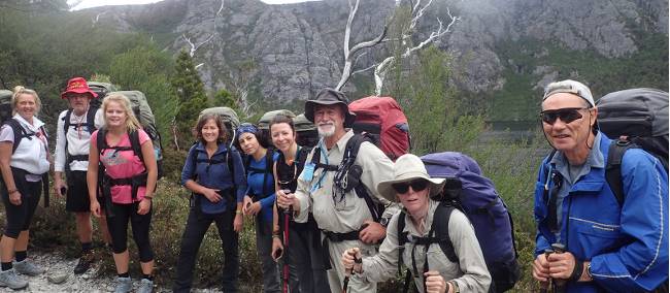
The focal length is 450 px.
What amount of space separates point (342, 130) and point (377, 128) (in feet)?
1.22

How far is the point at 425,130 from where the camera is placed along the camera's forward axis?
953 centimetres

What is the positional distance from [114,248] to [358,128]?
8.65 feet

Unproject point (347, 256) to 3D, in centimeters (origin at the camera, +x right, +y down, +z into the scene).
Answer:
(8, 64, 259)

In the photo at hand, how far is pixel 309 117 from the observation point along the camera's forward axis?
3.41 meters

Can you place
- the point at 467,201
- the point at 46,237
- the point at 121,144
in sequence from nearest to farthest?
the point at 467,201 < the point at 121,144 < the point at 46,237

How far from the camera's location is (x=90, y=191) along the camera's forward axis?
4.07 metres

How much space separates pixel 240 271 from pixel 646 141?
445 centimetres

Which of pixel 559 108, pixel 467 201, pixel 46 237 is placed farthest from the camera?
pixel 46 237

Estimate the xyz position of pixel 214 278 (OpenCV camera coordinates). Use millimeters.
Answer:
(-1415, 1549, 5246)

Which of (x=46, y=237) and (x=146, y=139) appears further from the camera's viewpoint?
(x=46, y=237)

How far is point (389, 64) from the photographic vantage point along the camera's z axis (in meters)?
10.5

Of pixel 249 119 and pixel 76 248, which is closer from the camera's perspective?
pixel 76 248

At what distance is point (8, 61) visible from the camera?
52.1ft

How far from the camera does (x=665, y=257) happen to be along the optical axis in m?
1.79

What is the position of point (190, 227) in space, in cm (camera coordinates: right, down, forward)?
(-135, 75, 415)

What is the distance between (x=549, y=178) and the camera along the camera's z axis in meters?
2.19

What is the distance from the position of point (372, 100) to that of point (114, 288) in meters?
3.61

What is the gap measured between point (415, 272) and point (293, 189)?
155 cm

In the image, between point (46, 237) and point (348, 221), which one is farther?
point (46, 237)

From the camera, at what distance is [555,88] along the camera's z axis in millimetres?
2107

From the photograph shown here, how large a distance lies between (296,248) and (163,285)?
2327mm

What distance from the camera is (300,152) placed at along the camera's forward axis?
3699mm
